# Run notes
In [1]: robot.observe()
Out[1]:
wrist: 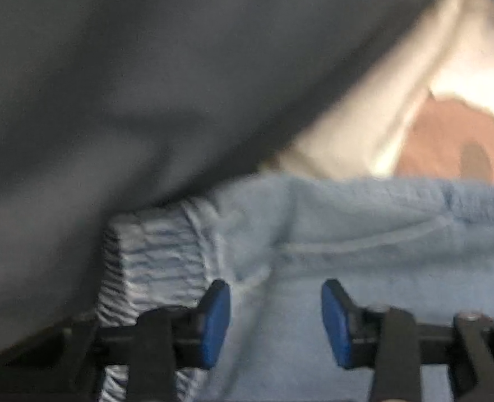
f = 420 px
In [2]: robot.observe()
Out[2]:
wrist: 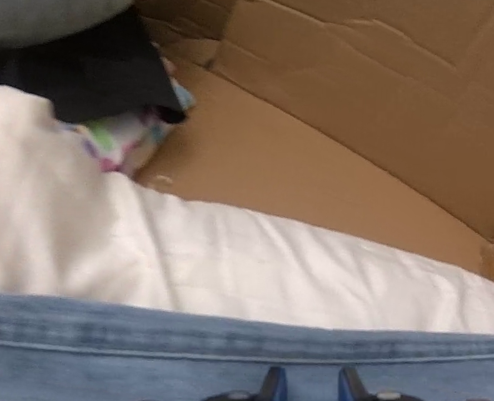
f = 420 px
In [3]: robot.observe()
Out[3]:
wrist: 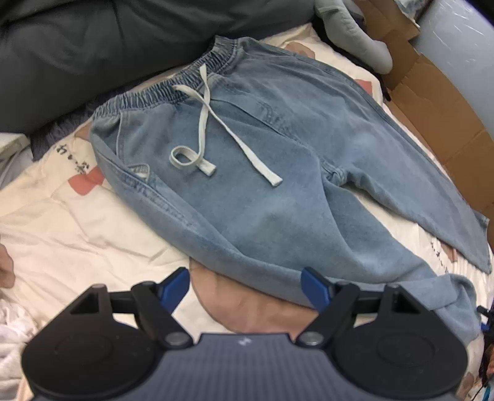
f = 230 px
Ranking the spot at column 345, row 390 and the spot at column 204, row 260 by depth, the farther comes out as the spot at column 204, row 260.
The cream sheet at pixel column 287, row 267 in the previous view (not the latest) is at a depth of 0.20 m.
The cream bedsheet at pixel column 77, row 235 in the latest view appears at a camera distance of 0.22 m.
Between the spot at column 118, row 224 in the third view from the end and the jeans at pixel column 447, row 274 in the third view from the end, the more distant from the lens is the jeans at pixel column 447, row 274 in the third view from the end.
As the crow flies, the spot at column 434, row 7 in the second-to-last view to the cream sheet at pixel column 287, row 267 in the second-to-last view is 0.20 m.
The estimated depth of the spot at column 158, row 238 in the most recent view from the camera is 0.24 m.
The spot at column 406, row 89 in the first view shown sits 0.22 m from the camera.
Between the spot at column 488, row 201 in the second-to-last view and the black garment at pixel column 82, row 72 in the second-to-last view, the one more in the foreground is the black garment at pixel column 82, row 72 in the second-to-last view.
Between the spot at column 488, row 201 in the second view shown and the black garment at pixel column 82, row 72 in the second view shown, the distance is 0.30 m.
